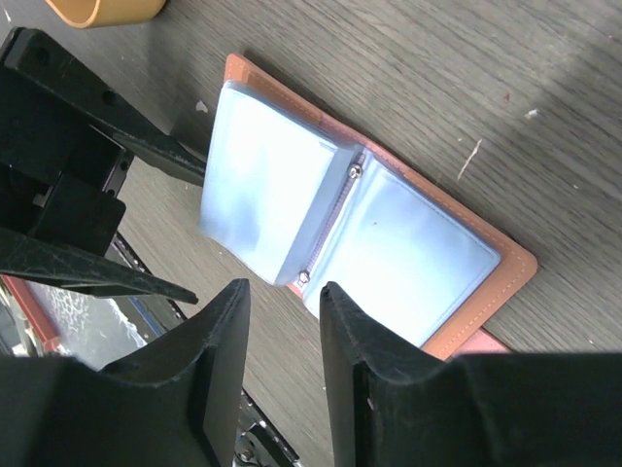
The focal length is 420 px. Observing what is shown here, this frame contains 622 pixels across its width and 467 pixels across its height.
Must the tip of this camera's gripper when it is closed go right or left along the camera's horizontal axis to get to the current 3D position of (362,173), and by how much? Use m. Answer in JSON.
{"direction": "right", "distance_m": 0.032}

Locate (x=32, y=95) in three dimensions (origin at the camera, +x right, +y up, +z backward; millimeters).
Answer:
(-131, 65, -191)

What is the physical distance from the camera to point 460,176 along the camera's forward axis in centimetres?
15.6

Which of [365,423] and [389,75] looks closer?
[365,423]

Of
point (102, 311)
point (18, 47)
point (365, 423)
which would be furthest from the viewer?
point (102, 311)

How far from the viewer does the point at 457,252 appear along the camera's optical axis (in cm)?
15.9

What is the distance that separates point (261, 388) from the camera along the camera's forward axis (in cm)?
31.8

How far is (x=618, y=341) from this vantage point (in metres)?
0.14

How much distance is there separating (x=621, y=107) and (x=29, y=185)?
248 millimetres

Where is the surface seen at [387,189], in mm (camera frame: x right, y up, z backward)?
(30, 17, -168)

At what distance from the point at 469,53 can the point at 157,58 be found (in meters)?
0.18

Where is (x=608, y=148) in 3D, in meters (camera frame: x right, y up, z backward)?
(0.085, 0.024, -0.124)

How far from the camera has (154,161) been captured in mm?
231

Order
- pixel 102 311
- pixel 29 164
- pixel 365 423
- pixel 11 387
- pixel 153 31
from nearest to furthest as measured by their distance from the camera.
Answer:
1. pixel 11 387
2. pixel 365 423
3. pixel 29 164
4. pixel 153 31
5. pixel 102 311

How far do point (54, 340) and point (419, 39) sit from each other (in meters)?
0.84

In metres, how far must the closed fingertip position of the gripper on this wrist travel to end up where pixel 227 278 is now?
0.15

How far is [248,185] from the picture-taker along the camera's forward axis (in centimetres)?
19.8

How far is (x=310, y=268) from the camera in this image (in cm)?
21.9

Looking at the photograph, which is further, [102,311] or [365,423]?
[102,311]

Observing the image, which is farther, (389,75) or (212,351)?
(389,75)

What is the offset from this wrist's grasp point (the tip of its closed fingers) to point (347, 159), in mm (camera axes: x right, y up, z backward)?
(25, 50, -24)

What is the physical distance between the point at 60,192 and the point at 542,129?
22.0 cm

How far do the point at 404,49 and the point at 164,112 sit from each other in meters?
0.17

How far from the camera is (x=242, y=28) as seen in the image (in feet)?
0.64

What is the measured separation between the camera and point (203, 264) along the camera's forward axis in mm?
304

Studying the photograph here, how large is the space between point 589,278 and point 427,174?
6.4 centimetres

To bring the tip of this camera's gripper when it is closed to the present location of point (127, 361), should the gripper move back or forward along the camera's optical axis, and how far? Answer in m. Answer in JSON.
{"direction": "back", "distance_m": 0.073}
